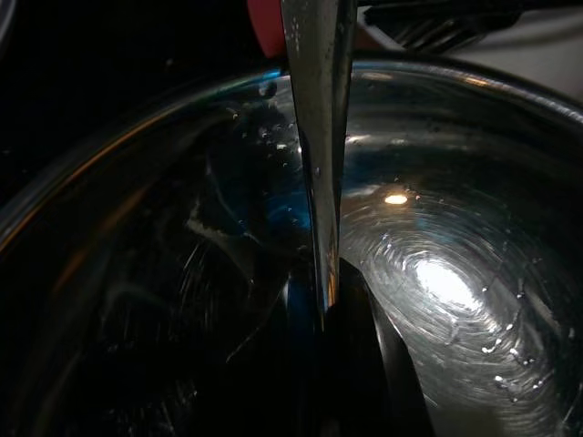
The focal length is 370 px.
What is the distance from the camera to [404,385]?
0.214 feet

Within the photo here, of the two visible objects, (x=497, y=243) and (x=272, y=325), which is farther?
(x=497, y=243)

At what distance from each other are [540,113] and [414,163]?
0.130 feet

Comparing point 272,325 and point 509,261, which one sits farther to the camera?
point 509,261

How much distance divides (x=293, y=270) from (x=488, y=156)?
91 millimetres

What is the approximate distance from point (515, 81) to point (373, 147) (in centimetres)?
4.7

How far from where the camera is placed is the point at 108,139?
0.12 meters

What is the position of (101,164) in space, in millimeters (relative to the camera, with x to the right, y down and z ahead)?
(-56, -15, 107)

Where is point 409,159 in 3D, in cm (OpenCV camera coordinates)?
(4.0, -2.0, 13.2)

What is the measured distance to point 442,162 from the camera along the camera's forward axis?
130 mm

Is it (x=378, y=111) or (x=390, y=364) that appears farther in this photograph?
(x=378, y=111)

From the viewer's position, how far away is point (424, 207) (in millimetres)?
134

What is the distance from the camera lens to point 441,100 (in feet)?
0.38

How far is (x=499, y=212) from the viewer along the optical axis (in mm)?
129

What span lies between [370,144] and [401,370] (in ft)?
0.28

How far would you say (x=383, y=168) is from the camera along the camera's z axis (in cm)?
13.6

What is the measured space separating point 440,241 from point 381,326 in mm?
70

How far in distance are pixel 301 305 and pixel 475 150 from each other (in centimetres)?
9.1

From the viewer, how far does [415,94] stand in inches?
4.71

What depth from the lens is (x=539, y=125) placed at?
115 mm

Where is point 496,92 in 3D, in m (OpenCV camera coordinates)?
(0.060, -0.037, 0.111)
